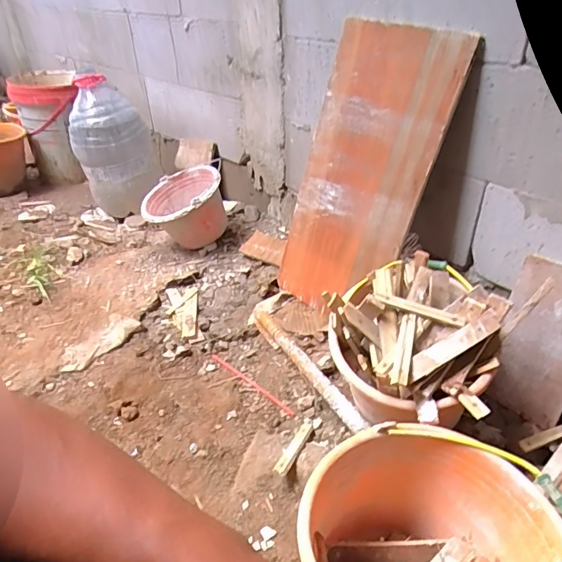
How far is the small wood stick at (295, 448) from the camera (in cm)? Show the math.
Edge pixels: (311, 422), (278, 474)
Real span ≈ 11.5 cm
Apparent span = √((311 − 278)² + (474 − 422)²) = 62 px
Focal length ≈ 450 px
Distance = focal length × real span / apparent span = 450 × 11.5 / 62 = 83.5 cm
